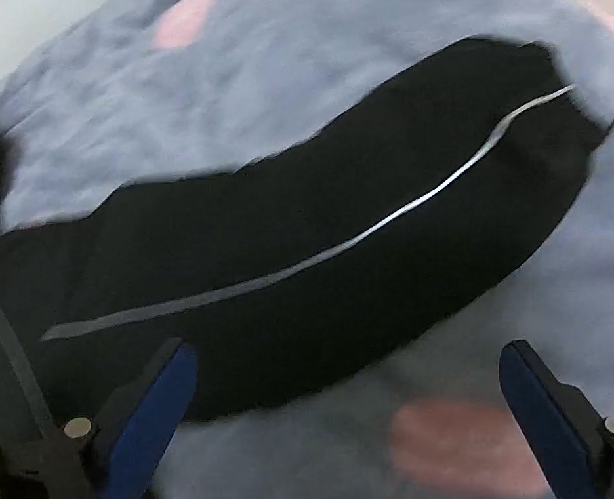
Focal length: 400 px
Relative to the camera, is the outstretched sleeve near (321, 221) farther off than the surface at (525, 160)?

Yes

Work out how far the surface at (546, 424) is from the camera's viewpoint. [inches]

About 3.0 in

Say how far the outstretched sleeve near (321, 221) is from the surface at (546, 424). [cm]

About 23.3 cm

